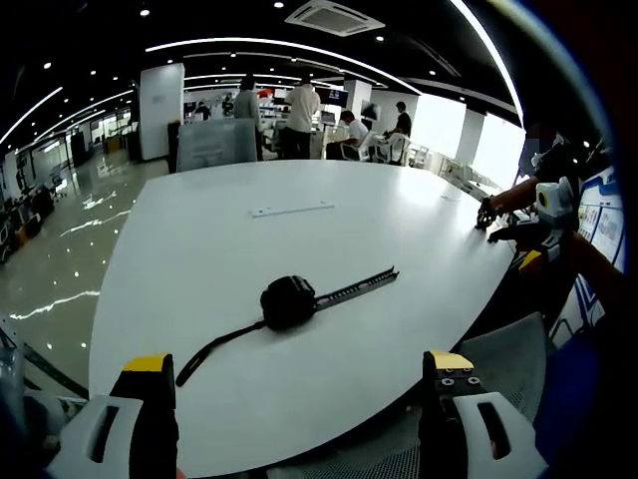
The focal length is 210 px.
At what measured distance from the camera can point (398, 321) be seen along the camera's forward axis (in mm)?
356

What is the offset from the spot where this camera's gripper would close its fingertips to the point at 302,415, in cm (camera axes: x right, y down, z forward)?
(-1.1, 16.3, 10.9)

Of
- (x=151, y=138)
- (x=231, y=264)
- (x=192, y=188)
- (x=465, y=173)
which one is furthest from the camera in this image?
(x=151, y=138)

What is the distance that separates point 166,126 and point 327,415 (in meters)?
5.678

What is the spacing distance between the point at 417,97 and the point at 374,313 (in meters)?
6.123

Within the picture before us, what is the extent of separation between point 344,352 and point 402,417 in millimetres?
151

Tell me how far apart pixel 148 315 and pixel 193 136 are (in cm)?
115.7

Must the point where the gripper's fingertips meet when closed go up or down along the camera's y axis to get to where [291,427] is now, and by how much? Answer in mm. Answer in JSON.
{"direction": "down", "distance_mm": 174}

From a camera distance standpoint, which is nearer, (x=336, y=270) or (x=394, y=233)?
(x=336, y=270)

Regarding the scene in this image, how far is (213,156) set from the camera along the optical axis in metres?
1.114

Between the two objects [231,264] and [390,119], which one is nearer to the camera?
[231,264]

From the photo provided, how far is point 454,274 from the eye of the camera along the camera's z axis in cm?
47.5

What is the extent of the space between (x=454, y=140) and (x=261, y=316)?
5458 mm

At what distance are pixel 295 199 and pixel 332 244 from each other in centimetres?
25.8

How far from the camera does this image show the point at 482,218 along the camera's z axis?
747 millimetres

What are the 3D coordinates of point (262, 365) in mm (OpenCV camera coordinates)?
(-68, 169, 279)

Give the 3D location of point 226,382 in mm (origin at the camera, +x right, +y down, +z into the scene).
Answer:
(-118, 189, 248)

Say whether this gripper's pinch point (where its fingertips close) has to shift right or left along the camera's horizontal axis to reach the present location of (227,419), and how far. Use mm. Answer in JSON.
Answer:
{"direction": "left", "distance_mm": 112}

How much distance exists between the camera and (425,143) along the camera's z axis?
4.236m

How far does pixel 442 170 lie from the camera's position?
3.499 meters

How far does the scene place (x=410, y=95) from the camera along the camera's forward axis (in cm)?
405.6

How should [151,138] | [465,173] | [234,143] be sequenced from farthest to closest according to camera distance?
[151,138]
[465,173]
[234,143]

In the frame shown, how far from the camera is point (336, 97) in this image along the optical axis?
454.6cm

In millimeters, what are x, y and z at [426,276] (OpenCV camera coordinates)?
(288, 61, 457)

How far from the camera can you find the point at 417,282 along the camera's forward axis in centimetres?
43.9

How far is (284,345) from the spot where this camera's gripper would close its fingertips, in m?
0.217

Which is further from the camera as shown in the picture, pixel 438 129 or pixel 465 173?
pixel 438 129
